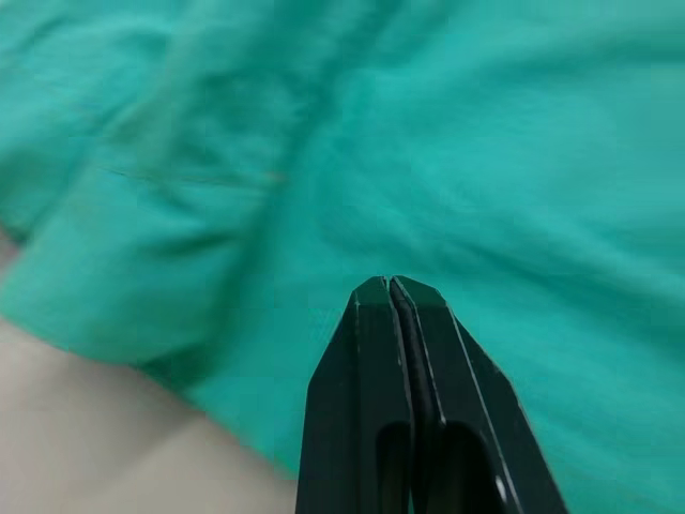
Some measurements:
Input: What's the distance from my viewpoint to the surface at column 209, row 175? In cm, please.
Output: 9.9 cm.
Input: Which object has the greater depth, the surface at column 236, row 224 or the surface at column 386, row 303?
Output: The surface at column 236, row 224.
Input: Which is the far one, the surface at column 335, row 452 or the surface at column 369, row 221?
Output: The surface at column 369, row 221.
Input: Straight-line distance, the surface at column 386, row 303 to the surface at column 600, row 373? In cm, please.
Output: 5.2 cm.
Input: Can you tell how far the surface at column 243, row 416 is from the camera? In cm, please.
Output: 9.8 cm.
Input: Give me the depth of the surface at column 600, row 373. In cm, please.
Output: 8.8 cm.
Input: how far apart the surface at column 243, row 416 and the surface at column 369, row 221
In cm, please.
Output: 5.6 cm.
